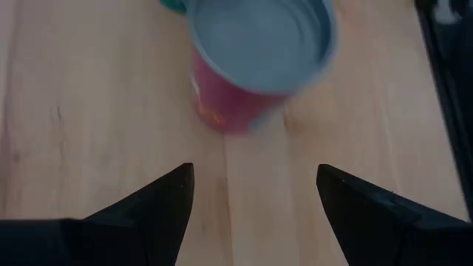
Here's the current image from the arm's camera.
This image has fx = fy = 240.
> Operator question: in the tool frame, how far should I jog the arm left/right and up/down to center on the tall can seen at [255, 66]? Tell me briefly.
It's 0.1 inches left and 1.9 inches up.
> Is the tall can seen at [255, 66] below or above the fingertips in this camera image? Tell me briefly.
The tall can seen at [255, 66] appears above the fingertips in the camera image.
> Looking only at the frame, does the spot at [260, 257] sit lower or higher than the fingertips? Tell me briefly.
In the frame, the spot at [260, 257] appears lower than the fingertips.
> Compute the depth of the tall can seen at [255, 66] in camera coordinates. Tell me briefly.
That's 4.3 inches.
